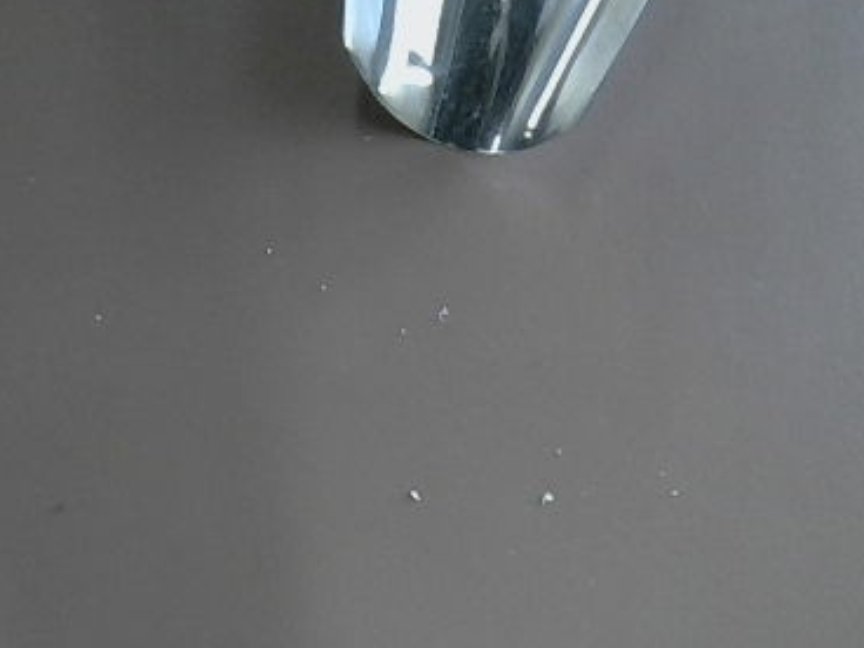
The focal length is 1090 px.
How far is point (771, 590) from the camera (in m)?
0.33
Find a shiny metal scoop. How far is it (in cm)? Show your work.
Location: (491, 8)
Opposite edges: (343, 24), (632, 24)
Apparent span = 632 − 343 = 289 px
Actual span ≈ 7.7 cm
Distance = focal length × actual span ÷ apparent span = 1090 × 7.7 ÷ 289 = 29.0 cm
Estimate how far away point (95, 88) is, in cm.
31.5
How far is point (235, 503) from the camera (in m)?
0.33
